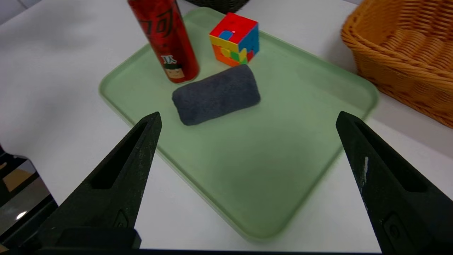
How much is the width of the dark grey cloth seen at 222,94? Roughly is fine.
57 millimetres
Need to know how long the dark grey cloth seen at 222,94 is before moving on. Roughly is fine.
112 millimetres
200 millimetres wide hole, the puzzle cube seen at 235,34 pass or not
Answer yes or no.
Yes
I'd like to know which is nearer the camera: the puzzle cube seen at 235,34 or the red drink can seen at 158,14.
The red drink can
